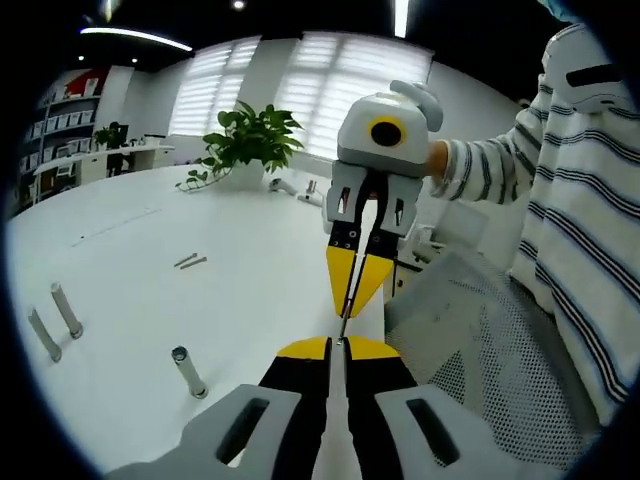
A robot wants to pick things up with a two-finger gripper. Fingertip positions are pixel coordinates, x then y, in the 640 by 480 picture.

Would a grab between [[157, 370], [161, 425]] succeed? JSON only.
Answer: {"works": false, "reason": "misses"}

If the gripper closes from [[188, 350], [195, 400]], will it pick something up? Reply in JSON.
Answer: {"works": true}

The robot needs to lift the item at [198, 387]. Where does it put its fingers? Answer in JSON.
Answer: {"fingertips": [[170, 380], [207, 367]]}

